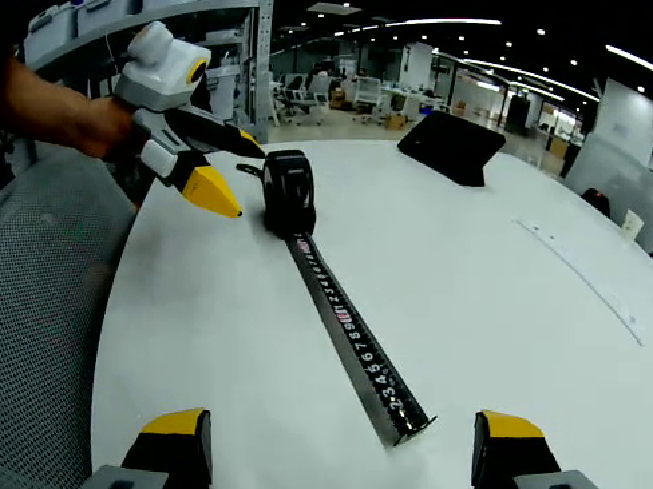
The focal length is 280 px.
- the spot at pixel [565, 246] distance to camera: 36.0 centimeters
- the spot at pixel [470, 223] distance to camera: 37.0 centimeters
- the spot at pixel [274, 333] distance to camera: 20.5 centimeters
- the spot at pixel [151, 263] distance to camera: 26.3 centimeters
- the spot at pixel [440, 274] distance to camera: 27.3 centimeters
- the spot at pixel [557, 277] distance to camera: 28.7 centimeters
